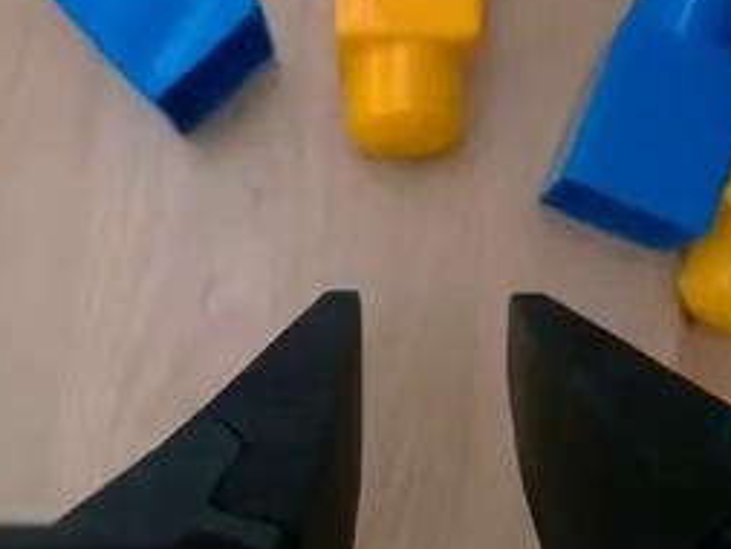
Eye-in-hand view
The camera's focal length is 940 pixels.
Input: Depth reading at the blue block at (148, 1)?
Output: 193 mm
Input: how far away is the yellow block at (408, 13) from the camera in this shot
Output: 194 mm
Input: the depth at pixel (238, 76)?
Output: 216 mm
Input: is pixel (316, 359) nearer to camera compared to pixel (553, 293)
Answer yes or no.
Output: Yes
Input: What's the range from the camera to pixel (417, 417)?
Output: 217 mm
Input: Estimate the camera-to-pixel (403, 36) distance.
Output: 194 mm
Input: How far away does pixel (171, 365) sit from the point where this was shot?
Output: 218 mm
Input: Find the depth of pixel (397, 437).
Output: 217 mm
